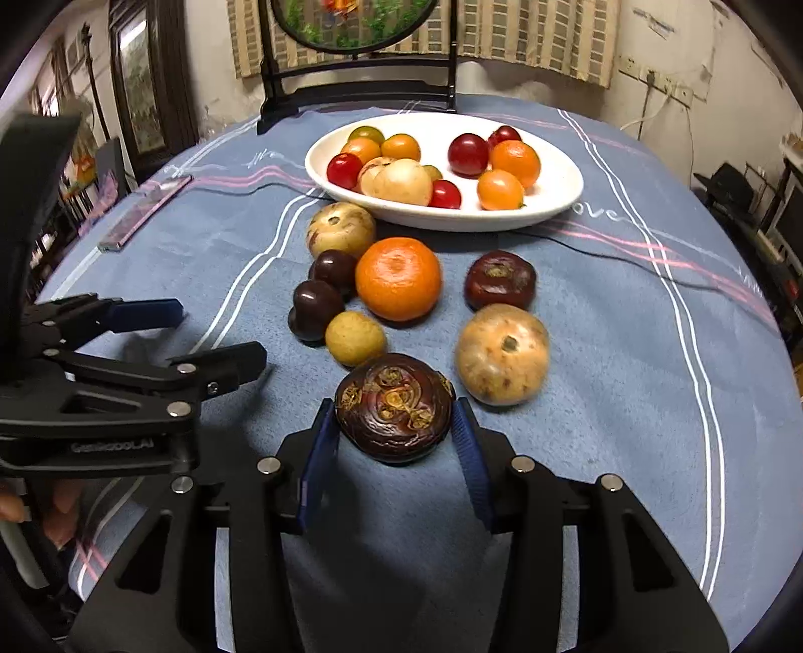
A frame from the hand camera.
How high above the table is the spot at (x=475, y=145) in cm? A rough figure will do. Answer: ~3 centimetres
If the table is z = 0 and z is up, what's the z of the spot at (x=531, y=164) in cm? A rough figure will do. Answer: ~3 centimetres
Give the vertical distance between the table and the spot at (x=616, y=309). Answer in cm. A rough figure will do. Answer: ~0 centimetres
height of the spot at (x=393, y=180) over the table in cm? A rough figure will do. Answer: ~4 centimetres
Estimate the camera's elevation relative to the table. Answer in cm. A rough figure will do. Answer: ~13 centimetres
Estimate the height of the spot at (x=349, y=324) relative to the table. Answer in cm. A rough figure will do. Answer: ~2 centimetres
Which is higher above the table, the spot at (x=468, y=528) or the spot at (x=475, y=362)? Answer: The spot at (x=475, y=362)
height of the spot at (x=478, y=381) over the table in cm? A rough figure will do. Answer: ~2 centimetres
